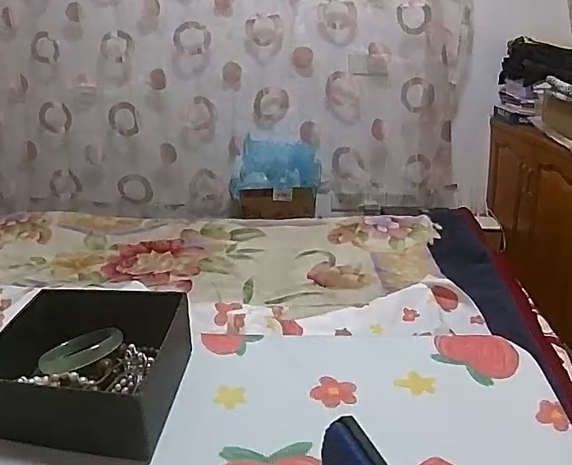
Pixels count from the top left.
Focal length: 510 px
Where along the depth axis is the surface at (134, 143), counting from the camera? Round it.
2.1 metres
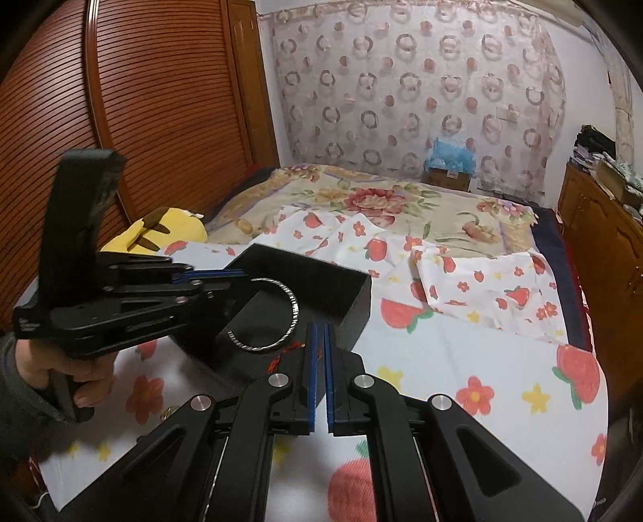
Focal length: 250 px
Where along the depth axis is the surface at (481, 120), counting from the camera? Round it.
1.2 metres
